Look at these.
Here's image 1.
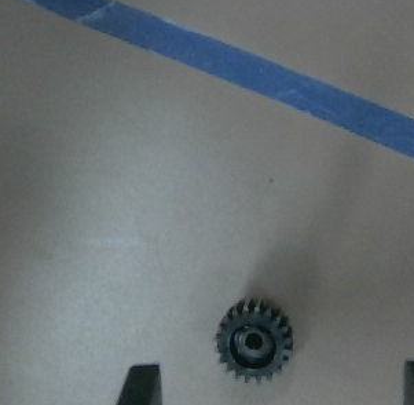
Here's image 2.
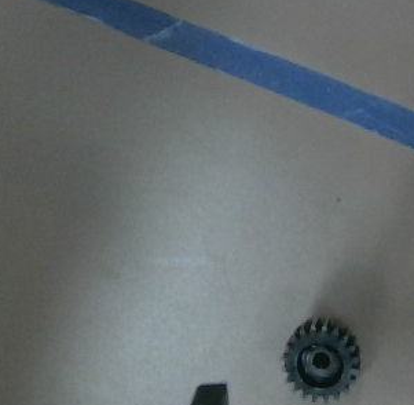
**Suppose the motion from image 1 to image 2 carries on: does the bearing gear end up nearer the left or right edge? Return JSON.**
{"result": "right"}

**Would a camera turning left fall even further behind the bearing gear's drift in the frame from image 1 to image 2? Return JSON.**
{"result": "yes"}

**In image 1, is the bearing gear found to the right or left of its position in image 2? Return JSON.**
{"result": "left"}

